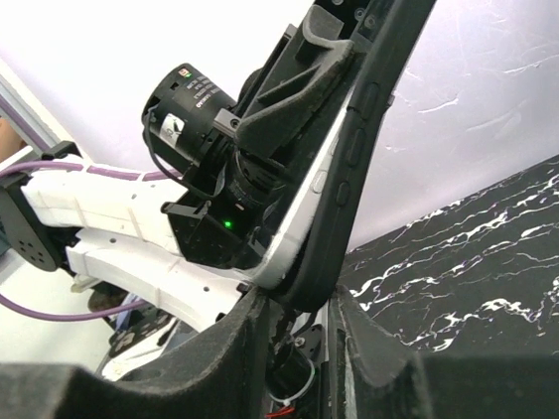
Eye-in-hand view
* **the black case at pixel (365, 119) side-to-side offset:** right 2.1 centimeters
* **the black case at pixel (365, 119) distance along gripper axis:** 2.6 centimeters
